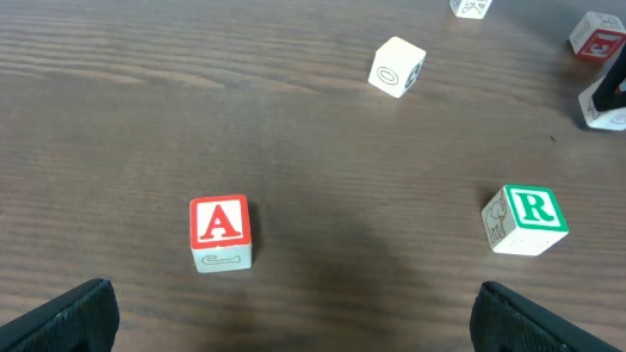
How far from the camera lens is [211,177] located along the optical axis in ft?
0.809

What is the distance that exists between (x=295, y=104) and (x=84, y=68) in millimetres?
169

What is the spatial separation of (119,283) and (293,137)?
143mm

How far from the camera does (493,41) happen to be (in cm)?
37.8

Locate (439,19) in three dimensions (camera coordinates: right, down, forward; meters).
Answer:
(0.127, -0.157, 0.391)

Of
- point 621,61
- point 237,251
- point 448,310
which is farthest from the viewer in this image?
point 621,61

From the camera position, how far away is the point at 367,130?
288 mm

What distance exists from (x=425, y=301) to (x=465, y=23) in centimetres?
29.7

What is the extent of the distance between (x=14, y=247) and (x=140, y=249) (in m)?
0.068

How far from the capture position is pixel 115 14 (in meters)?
0.336

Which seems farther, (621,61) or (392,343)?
(621,61)

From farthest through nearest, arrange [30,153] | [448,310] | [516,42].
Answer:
[516,42]
[30,153]
[448,310]

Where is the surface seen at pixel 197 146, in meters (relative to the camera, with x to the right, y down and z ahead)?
(-0.079, -0.020, 0.260)

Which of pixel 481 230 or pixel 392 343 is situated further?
pixel 481 230

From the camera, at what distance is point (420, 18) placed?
389 mm

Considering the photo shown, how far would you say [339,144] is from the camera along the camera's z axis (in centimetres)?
27.7

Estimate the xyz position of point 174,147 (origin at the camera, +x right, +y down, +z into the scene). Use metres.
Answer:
(-0.094, -0.019, 0.257)

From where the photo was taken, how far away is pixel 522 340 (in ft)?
0.258

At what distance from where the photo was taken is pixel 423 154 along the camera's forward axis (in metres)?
0.281

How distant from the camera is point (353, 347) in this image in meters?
0.198

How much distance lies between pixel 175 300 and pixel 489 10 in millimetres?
412

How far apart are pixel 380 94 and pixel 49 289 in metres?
0.257

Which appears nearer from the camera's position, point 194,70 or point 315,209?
point 315,209
